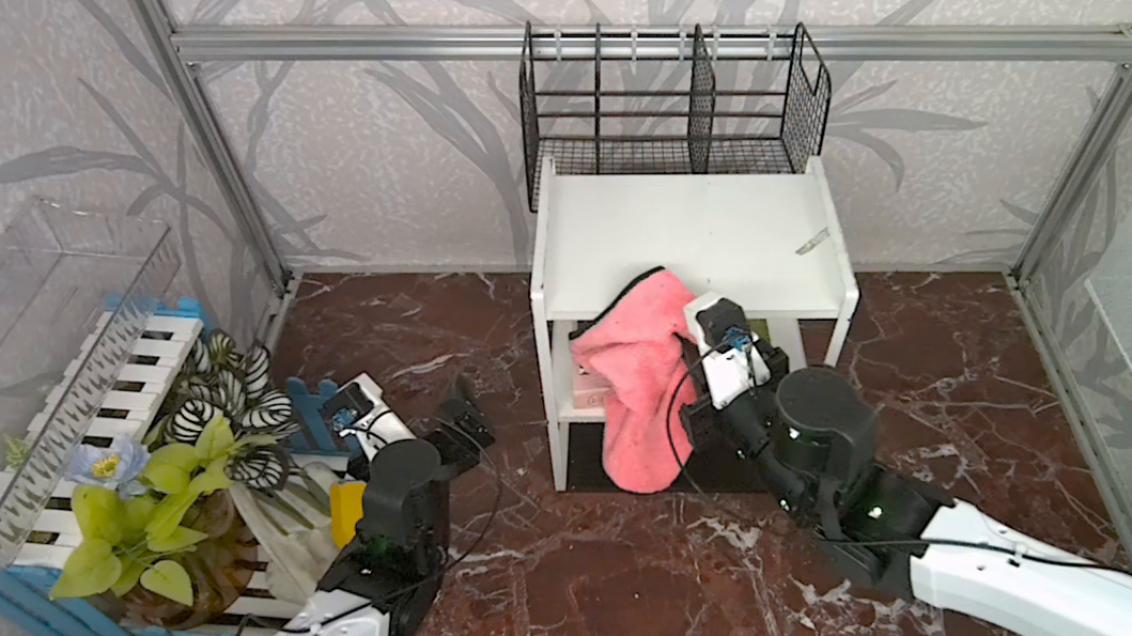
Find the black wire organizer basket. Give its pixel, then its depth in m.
(724, 94), 1.041 m
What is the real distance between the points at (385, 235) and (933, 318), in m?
0.847
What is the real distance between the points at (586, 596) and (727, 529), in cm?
18.9
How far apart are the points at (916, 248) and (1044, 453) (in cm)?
38.2
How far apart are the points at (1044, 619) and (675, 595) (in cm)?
47.5
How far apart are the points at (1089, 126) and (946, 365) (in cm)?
37.4
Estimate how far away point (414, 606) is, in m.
0.638
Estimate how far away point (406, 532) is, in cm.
64.4
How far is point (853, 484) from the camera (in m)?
0.559
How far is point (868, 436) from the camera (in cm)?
53.1
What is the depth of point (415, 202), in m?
1.180
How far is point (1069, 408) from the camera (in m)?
1.103
